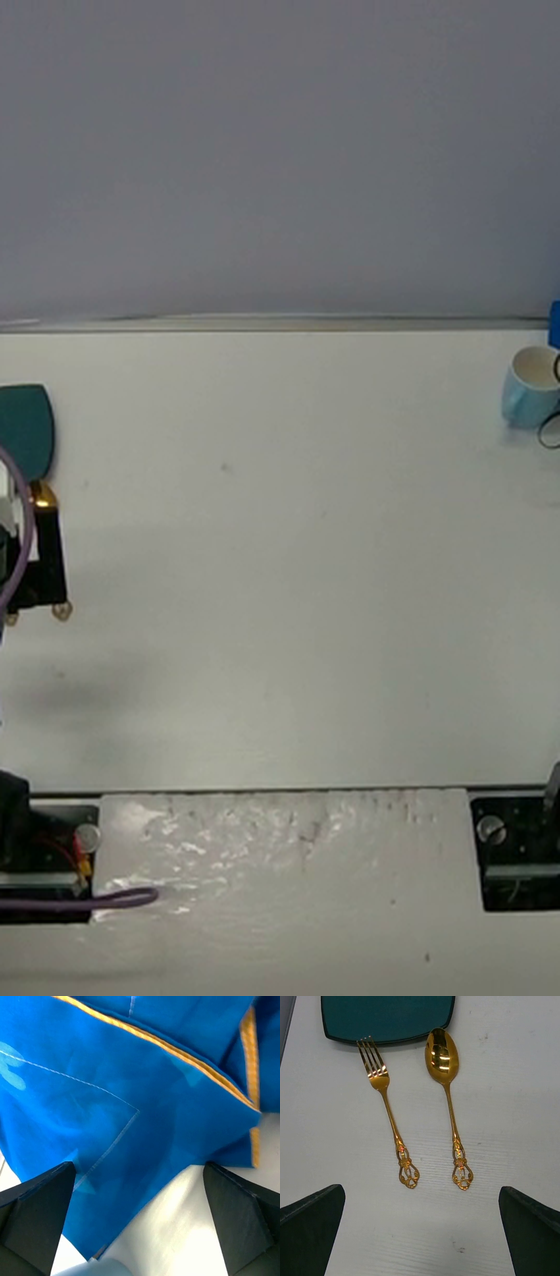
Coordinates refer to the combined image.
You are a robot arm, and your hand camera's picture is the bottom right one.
> Please find the distance between the dark teal plate near (x=386, y=1015) and the gripper's fingertips. Report lengths in metres. No need to be exact. Digits only.
0.29
> Does the gold spoon near (x=447, y=1089) lie on the left-hand or right-hand side of the gripper?
right
> How far does the arm still need to advance before the fingertips are even with the gold spoon near (x=447, y=1089)? Report lengths in metres. No need to be exact. Digits only.
0.20
> how far left-right is the gold fork near (x=390, y=1117) relative to the hand
Report lengths in metres. No need to be exact.
left by 0.05
